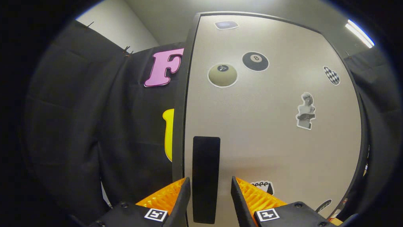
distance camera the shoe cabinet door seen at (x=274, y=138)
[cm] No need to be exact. It's roughly 17 cm from the lens.
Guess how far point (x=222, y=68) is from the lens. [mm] Point (x=222, y=68) sits about 205 mm away.
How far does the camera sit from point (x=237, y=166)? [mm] 164 mm or so.
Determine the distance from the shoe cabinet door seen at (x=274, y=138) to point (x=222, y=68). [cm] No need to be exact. ~15 cm
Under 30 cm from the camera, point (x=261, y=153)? yes
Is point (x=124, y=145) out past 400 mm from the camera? yes
